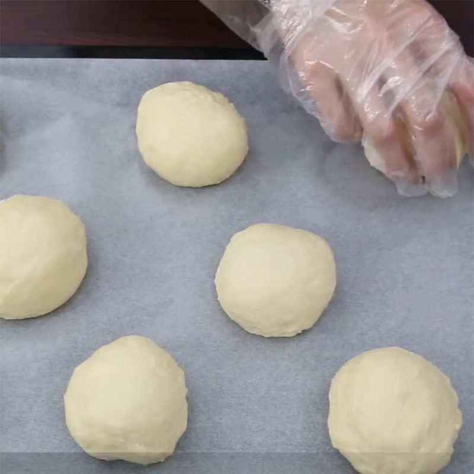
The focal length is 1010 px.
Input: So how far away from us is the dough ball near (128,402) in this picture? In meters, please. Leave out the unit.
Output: 0.525
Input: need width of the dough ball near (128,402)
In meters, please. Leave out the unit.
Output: 0.065
